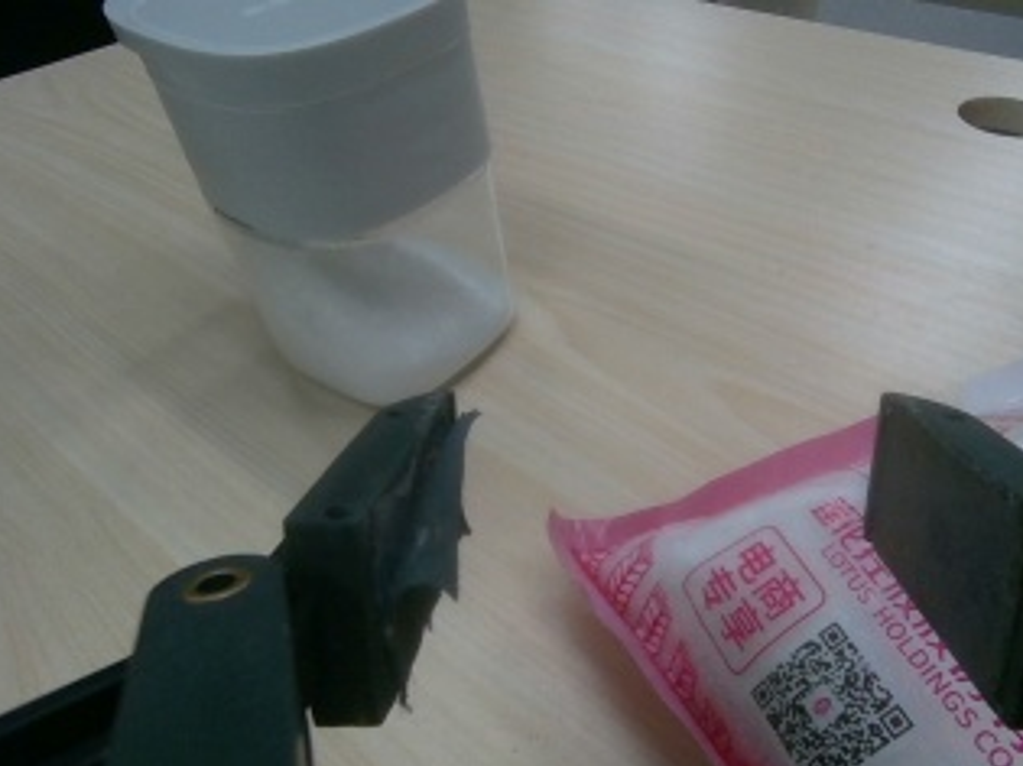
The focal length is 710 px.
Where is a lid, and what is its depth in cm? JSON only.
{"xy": [235, 53], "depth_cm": 15.2}
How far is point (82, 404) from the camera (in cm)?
24.1
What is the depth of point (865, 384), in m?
0.233
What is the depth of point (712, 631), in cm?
14.1
